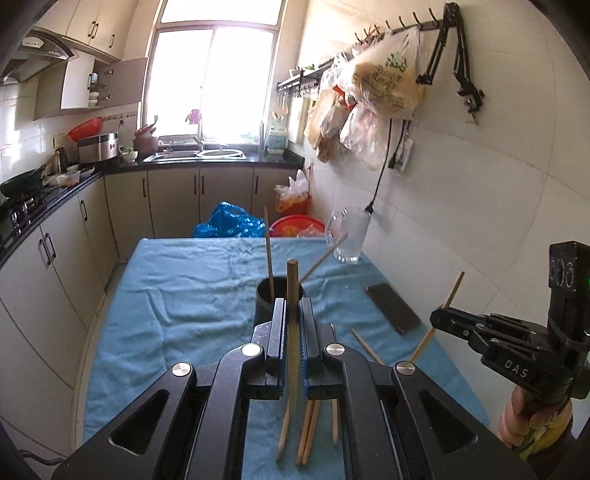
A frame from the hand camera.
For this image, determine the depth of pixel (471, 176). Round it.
The depth is 44 cm.
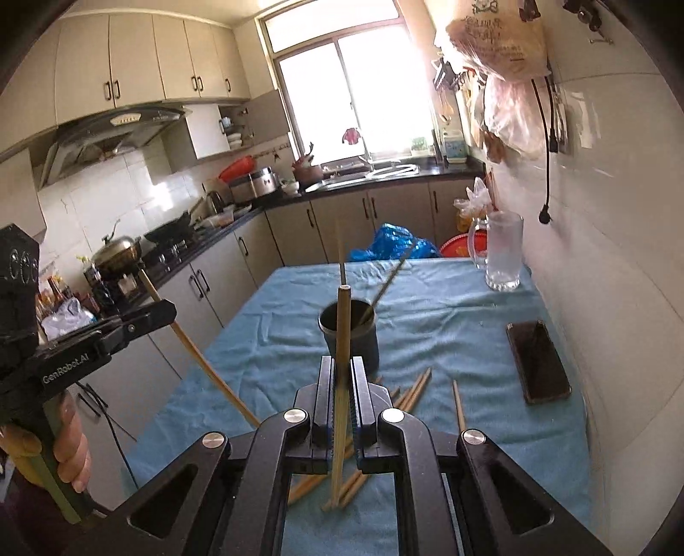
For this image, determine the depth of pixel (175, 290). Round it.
The depth is 106 cm.
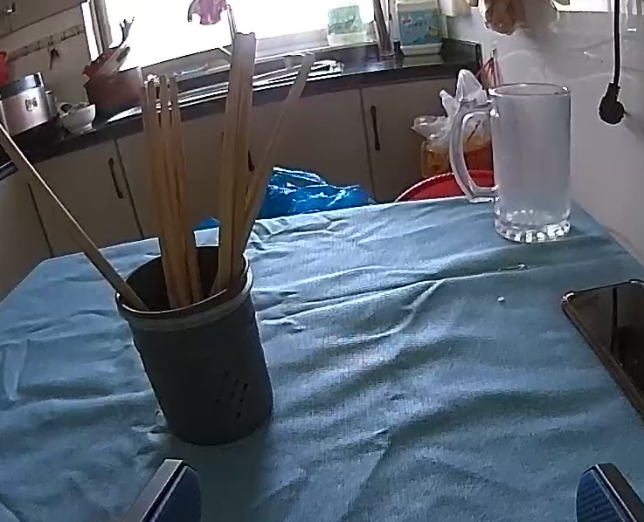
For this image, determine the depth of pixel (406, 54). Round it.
The depth is 179 cm.
